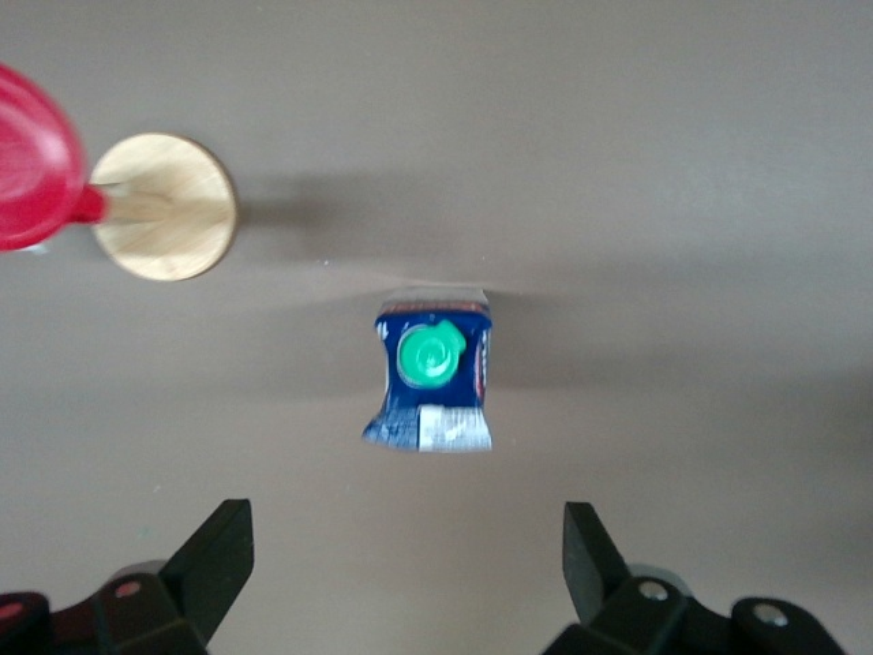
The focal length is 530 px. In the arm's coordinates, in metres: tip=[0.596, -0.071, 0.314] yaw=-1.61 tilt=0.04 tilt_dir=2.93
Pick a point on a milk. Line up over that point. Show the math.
Milk: pixel (434, 384)
Where the gripper would land: (423, 420)
Offset right in the picture ≈ 0.006 m
Offset up in the picture ≈ 0.020 m
Picture right, in the arm's axes = (cos(yaw), sin(yaw)) = (cos(-1.61), sin(-1.61)) = (-0.039, -0.999)
Picture up, in the arm's axes = (-sin(yaw), cos(yaw)) = (0.999, -0.039)
Move = offset right · picture right + offset up · picture up = 0.006 · (-0.039, -0.999) + 0.020 · (0.999, -0.039) = (0.020, -0.007) m
Goal = tip + move = (0.596, -0.071) + (0.020, -0.007) = (0.616, -0.078) m
Distance to move = √(0.020² + (-0.007)²) = 0.021 m
Lined up to begin with (within 0.02 m)? 0.021 ≥ 0.02, so no
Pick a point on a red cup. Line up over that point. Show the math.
Red cup: pixel (27, 156)
Where the gripper would land: (423, 420)
Offset right in the picture ≈ -0.139 m
Offset up in the picture ≈ 0.125 m
Picture right, in the arm's axes = (cos(yaw), sin(yaw)) = (cos(-1.61), sin(-1.61)) = (-0.039, -0.999)
Picture up, in the arm's axes = (-sin(yaw), cos(yaw)) = (0.999, -0.039)
Move = offset right · picture right + offset up · picture up = -0.139 · (-0.039, -0.999) + 0.125 · (0.999, -0.039) = (0.130, 0.134) m
Goal = tip + move = (0.596, -0.071) + (0.130, 0.134) = (0.726, 0.063) m
Distance to move = √(0.130² + 0.134²) = 0.187 m
Lined up to begin with (within 0.02 m)? 0.187 ≥ 0.02, so no
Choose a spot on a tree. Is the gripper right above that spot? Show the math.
Tree: pixel (168, 208)
Where the gripper would land: (423, 420)
Offset right in the picture ≈ -0.223 m
Offset up in the picture ≈ 0.135 m
Picture right, in the arm's axes = (cos(yaw), sin(yaw)) = (cos(-1.61), sin(-1.61)) = (-0.039, -0.999)
Picture up, in the arm's axes = (-sin(yaw), cos(yaw)) = (0.999, -0.039)
Move = offset right · picture right + offset up · picture up = -0.223 · (-0.039, -0.999) + 0.135 · (0.999, -0.039) = (0.144, 0.218) m
Goal = tip + move = (0.596, -0.071) + (0.144, 0.218) = (0.740, 0.147) m
Distance to move = √(0.144² + 0.218²) = 0.261 m
Lined up (within 0.02 m)? 0.261 ≥ 0.02, so no
